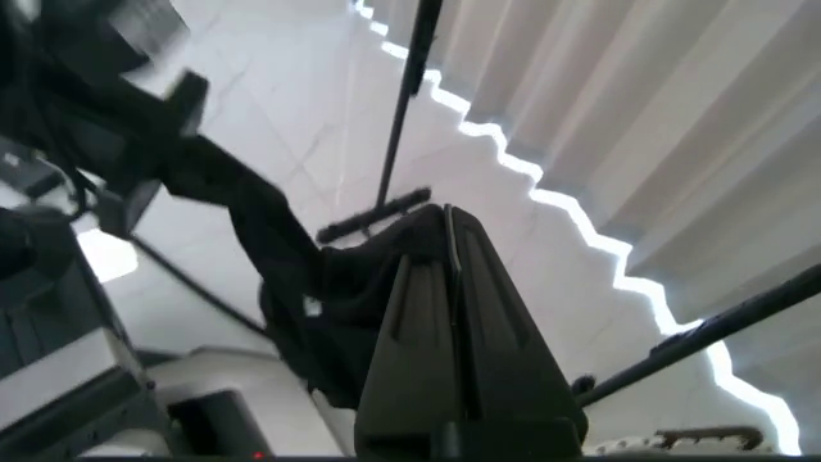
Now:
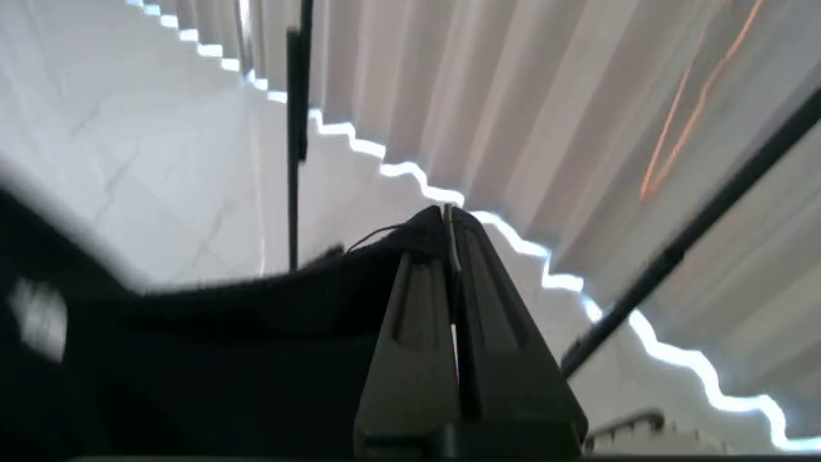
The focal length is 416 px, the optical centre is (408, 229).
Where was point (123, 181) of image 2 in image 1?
[235, 90]
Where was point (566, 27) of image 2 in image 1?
out of view
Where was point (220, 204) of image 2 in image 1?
[319, 127]
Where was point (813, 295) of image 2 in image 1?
out of view
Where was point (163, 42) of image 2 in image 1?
out of view
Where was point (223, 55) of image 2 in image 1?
out of view
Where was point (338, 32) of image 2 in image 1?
out of view
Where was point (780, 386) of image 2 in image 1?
out of view
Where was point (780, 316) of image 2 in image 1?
out of view
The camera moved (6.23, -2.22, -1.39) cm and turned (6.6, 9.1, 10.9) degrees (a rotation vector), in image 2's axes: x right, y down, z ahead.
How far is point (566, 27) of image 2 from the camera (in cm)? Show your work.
Match in image 1: out of view, so can't triangulate
Estimated depth ≈ 107.6 cm
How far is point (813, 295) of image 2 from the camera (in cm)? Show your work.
Match in image 1: out of view, so can't triangulate
Estimated depth ≈ 102.8 cm
